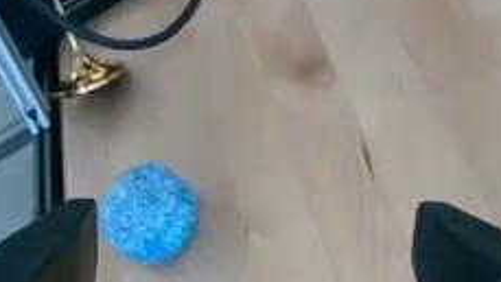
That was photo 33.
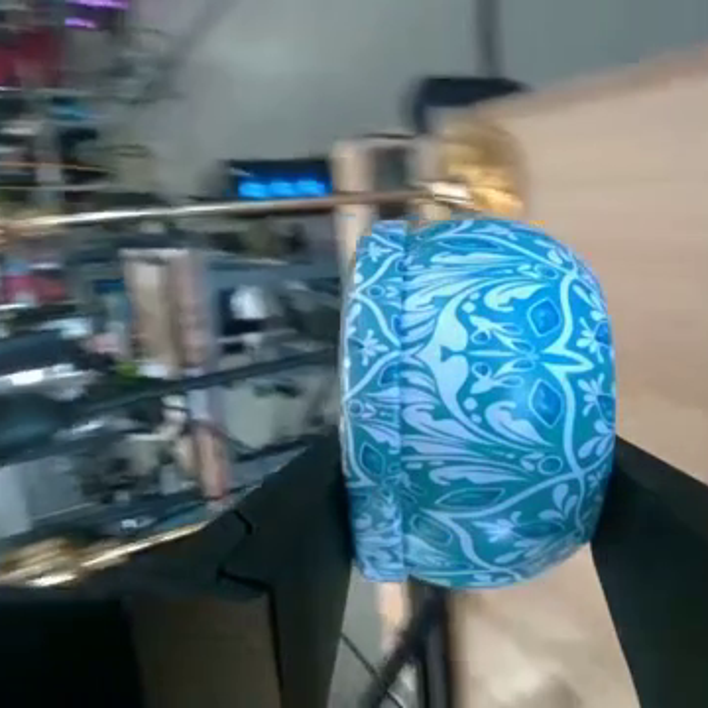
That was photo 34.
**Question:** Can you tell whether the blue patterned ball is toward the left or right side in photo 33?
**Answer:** Left.

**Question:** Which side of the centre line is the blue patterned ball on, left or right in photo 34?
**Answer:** Right.

